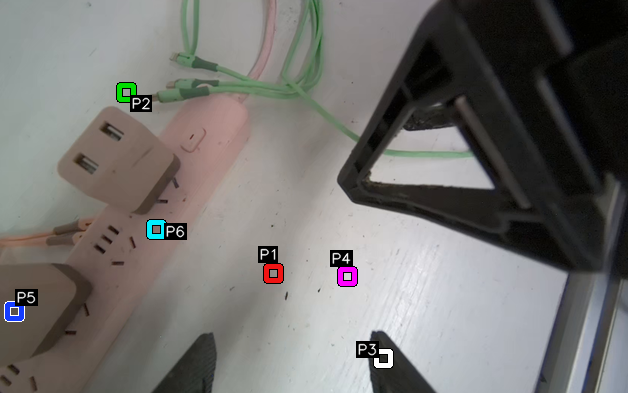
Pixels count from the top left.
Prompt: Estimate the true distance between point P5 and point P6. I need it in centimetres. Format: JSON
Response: {"answer_cm": 6.7}

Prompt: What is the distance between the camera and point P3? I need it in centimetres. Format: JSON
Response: {"answer_cm": 8.3}

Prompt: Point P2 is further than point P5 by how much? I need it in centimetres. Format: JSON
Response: {"answer_cm": 9.8}

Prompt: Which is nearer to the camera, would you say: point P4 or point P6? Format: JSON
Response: {"answer": "point P6"}

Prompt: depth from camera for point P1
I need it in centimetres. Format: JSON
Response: {"answer_cm": 17.6}

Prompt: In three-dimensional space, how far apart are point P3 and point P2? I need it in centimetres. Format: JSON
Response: {"answer_cm": 24.7}

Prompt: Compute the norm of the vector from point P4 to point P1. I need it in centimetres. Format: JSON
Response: {"answer_cm": 5.2}

